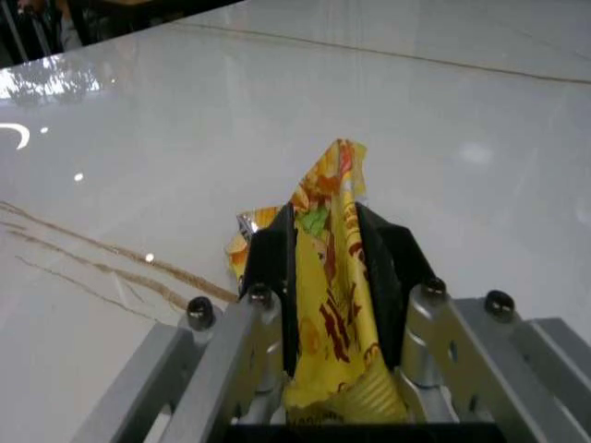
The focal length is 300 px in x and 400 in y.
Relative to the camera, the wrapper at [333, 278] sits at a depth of 132 mm.
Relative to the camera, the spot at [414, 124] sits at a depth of 236 mm.
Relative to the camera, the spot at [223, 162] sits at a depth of 222 mm.
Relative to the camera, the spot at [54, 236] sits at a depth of 182 mm.
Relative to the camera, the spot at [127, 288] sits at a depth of 150 mm.
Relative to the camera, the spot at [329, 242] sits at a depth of 145 mm.
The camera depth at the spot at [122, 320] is 137 mm.
